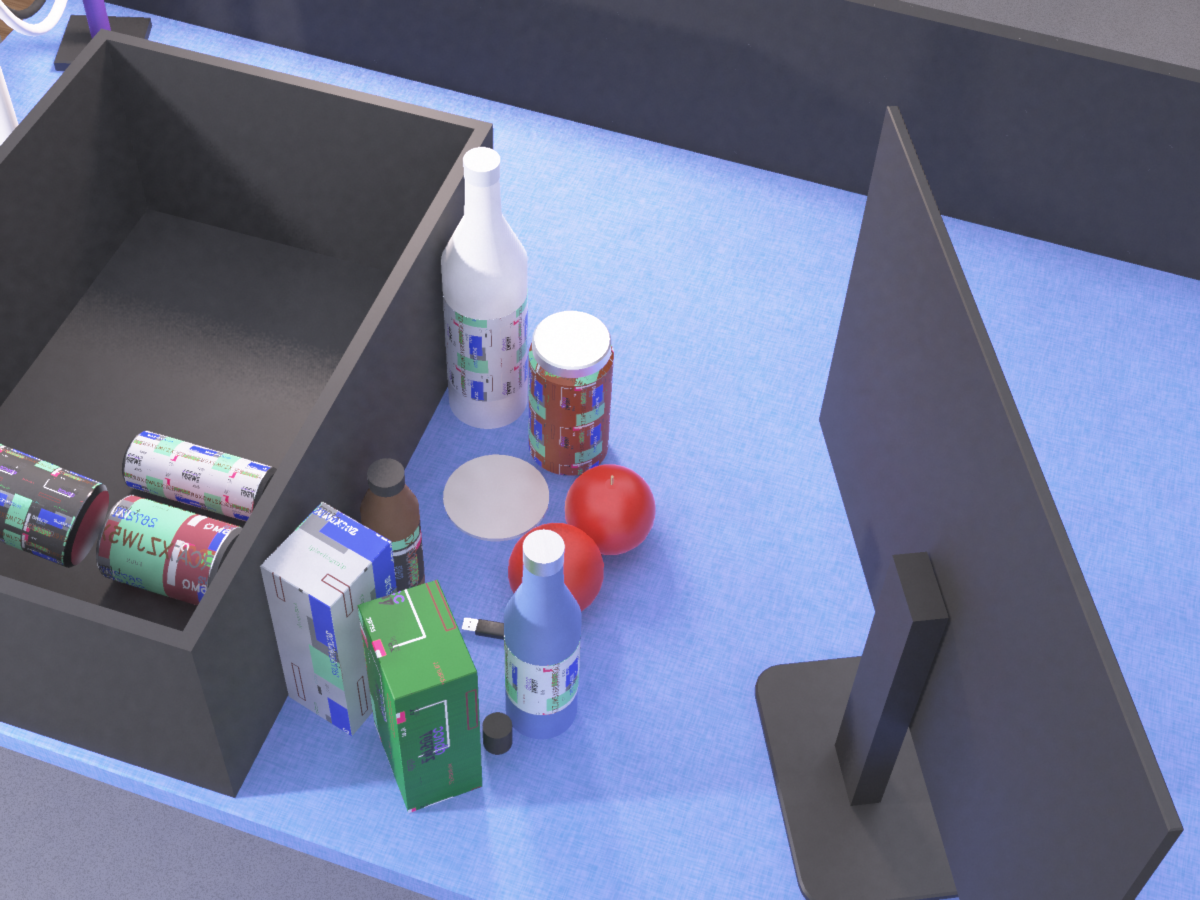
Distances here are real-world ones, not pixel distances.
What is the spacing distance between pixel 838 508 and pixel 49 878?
3.652ft

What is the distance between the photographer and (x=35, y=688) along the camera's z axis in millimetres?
1256

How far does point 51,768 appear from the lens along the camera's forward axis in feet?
6.785

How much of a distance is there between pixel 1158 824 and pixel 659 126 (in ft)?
3.778

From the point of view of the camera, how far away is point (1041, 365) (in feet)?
5.321

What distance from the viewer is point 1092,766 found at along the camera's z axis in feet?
2.878

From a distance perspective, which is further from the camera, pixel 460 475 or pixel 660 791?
pixel 460 475

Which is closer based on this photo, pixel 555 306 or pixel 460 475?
pixel 460 475

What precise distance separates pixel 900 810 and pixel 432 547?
0.467 meters

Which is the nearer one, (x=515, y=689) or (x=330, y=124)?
(x=515, y=689)

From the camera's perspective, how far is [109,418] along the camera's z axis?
5.027ft

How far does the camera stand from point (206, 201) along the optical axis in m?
1.675

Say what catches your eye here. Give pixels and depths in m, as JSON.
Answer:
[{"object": "jar", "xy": [570, 392], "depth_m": 1.414}, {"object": "monitor", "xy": [953, 620], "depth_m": 1.087}]

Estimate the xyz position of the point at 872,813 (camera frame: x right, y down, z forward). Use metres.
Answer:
(0.218, 0.290, 1.295)

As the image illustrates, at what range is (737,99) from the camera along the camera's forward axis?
173.2 cm

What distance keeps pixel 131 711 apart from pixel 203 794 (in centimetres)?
10.7

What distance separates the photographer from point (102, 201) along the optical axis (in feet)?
5.310

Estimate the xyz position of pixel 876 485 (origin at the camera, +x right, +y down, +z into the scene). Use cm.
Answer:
(21.1, 2.7, 124.0)
